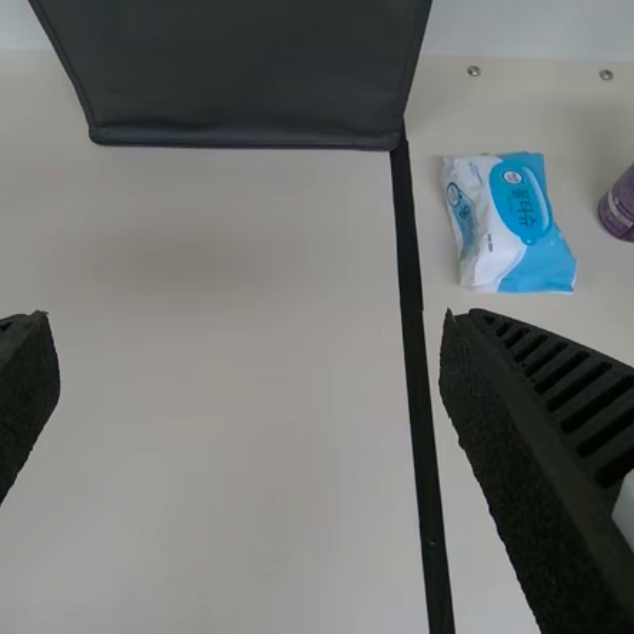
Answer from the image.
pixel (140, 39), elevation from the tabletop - 4.6 inches.
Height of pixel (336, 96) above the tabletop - 2.4 inches.
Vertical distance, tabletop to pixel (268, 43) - 4.6 inches.
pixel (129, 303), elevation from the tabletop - 0.0 inches.
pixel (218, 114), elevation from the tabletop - 1.4 inches.
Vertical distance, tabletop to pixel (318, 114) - 1.5 inches.
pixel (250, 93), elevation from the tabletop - 2.4 inches.
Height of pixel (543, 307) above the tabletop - 0.0 inches.
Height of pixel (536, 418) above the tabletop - 13.9 inches.
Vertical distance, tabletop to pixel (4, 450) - 13.3 inches.
